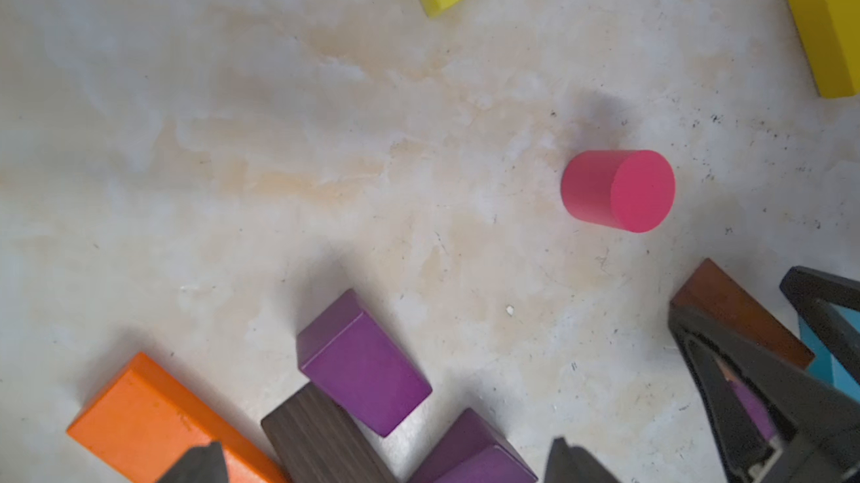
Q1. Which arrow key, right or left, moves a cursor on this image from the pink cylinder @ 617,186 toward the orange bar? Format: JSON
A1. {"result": "left"}

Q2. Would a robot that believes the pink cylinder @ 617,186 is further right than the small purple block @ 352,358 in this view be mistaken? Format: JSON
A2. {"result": "no"}

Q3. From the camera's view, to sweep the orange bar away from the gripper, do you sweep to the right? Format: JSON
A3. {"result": "no"}

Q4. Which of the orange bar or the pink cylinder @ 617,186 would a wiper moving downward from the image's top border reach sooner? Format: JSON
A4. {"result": "the pink cylinder"}

